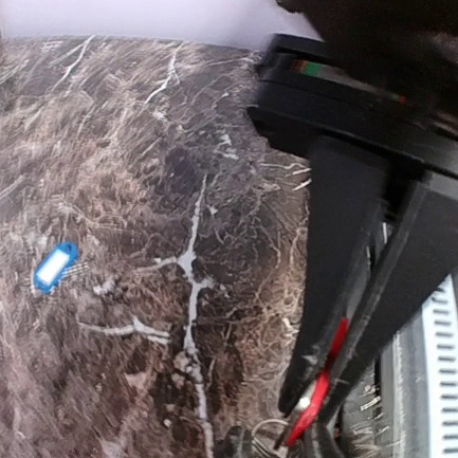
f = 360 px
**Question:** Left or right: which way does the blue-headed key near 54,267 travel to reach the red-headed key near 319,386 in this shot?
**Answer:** right

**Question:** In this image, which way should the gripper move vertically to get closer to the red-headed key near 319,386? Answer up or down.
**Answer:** up

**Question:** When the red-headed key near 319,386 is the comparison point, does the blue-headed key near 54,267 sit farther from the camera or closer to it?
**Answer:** farther

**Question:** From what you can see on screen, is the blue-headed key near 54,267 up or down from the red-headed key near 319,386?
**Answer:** up

